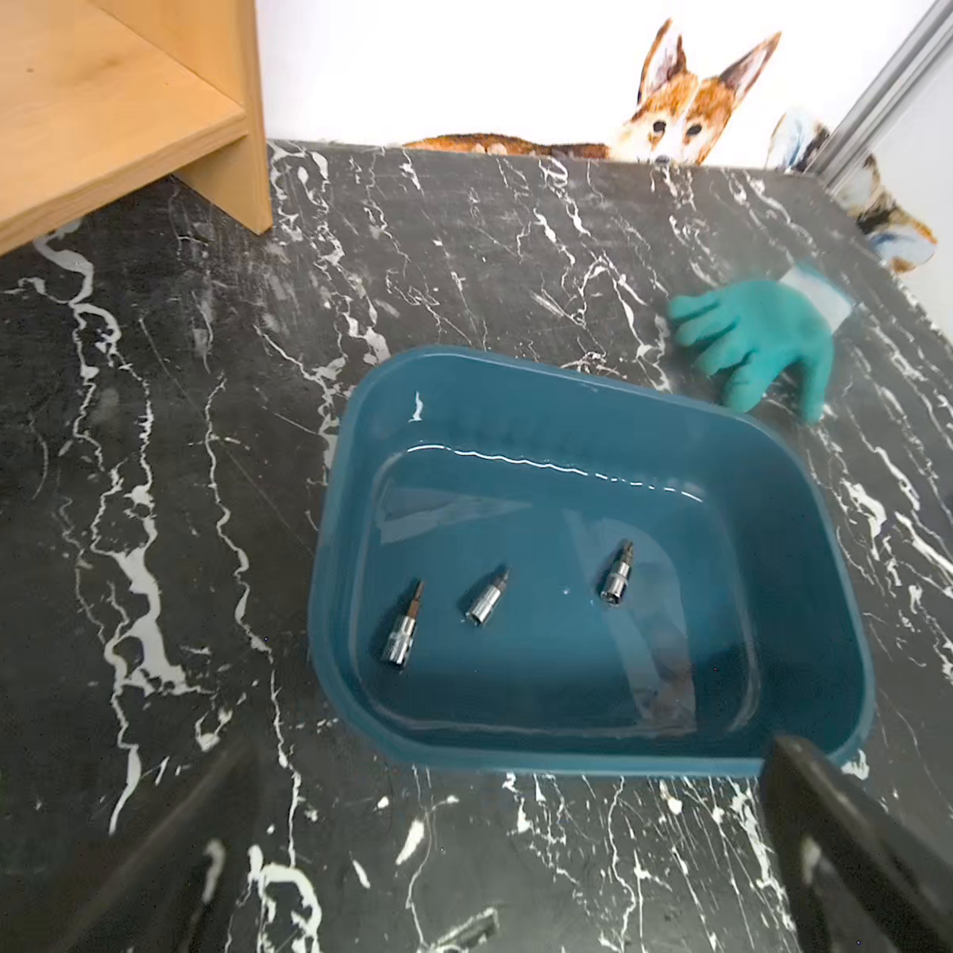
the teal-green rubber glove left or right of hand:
right
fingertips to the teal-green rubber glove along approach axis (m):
0.353
